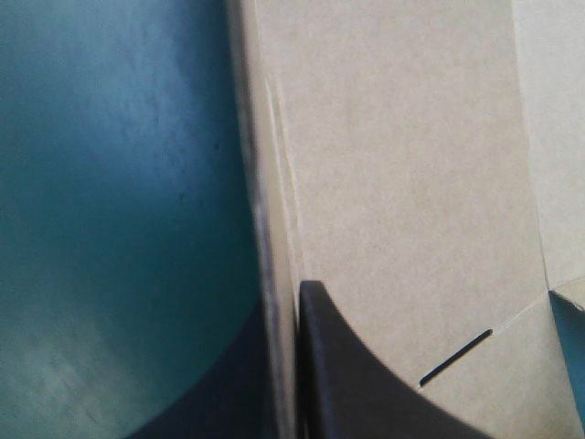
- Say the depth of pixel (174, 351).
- 23 centimeters.
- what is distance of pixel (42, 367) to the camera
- 22 centimeters.
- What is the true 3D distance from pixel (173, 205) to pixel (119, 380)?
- 9 centimeters.
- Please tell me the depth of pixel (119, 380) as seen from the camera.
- 23 centimeters.
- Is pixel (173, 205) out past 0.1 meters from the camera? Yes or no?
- Yes.
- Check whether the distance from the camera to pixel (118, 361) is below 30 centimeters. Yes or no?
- Yes.
